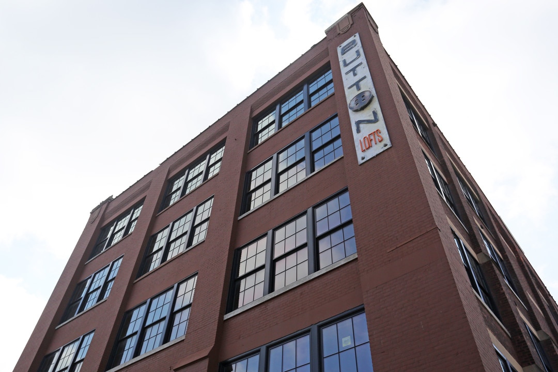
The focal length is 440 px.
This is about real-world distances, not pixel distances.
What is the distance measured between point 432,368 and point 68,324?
17.4m

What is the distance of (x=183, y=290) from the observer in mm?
14992

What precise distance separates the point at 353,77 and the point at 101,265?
15602 mm

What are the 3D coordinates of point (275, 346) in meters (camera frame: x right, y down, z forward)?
(-0.09, 3.84, 10.46)

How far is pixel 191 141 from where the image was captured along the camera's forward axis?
23.0m

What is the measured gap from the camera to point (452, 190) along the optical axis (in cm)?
1542

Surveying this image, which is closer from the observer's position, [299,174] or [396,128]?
[396,128]

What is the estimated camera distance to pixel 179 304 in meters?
14.7

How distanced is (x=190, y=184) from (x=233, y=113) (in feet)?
13.0

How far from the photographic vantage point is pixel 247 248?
46.1 ft

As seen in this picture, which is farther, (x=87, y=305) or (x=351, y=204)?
(x=87, y=305)

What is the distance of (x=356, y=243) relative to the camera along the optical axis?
33.9 feet

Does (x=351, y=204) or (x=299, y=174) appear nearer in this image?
(x=351, y=204)

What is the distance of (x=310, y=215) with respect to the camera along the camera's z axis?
12484 mm

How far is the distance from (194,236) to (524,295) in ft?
40.5

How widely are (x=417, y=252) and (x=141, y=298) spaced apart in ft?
37.6

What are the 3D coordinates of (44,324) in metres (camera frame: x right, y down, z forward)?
(-11.16, 6.59, 20.84)

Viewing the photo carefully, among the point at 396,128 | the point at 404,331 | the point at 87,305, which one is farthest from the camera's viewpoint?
the point at 87,305

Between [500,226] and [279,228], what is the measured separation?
16.1 m

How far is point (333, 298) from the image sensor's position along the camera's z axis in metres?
10.0

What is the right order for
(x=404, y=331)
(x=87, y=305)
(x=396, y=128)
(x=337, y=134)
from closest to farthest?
(x=404, y=331) → (x=396, y=128) → (x=337, y=134) → (x=87, y=305)

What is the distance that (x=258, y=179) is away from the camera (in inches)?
648

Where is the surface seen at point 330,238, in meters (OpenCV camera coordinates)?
(1.36, 1.39, 11.52)
